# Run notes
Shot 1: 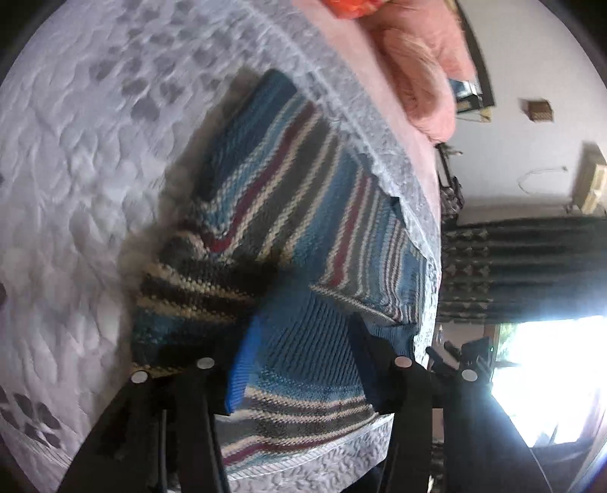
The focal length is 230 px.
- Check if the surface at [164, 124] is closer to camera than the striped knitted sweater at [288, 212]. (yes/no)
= Yes
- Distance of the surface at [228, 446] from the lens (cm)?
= 12.4
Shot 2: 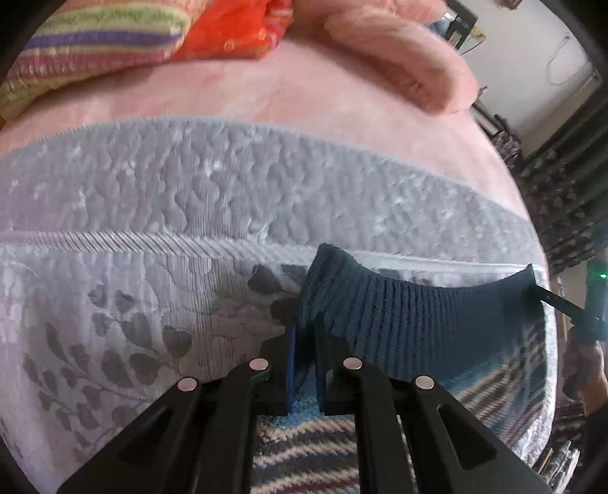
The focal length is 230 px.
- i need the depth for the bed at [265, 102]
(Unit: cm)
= 24.9
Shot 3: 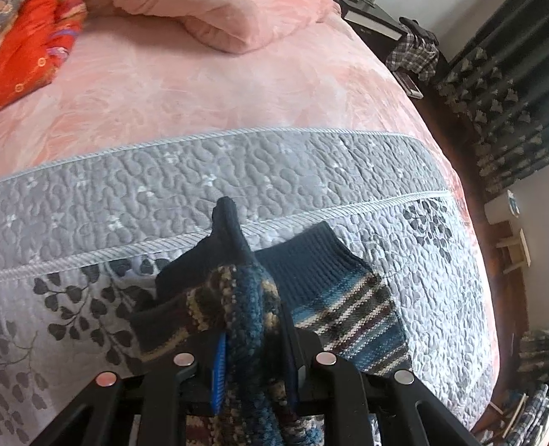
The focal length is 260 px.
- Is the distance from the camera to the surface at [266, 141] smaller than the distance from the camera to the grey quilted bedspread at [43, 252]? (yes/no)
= No
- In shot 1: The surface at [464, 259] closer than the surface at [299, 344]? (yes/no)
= No
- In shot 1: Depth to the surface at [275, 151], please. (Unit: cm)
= 16.4
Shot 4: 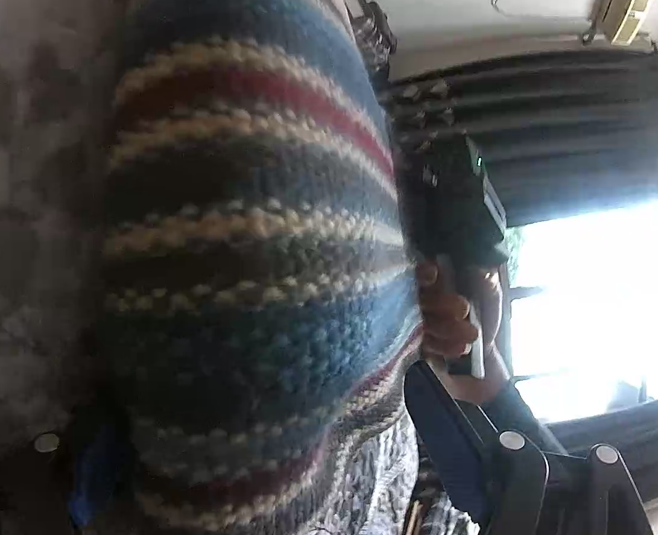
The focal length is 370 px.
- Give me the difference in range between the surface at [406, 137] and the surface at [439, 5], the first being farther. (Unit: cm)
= 54.2
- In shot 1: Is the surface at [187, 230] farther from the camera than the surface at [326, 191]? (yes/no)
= No
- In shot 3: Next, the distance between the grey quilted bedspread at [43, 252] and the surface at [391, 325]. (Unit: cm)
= 48.1
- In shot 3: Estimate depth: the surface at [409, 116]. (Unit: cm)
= 63.6
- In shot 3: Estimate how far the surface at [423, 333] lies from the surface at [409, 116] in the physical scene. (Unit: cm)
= 57.8
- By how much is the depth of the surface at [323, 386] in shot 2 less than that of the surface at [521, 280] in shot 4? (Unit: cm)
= 233.2
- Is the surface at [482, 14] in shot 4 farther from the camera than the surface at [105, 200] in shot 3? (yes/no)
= Yes
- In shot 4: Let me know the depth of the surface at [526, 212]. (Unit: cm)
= 211.3
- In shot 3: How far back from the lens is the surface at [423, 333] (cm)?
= 38.0
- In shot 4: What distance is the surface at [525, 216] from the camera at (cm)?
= 211.4
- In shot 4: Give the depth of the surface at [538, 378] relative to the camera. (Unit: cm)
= 241.5
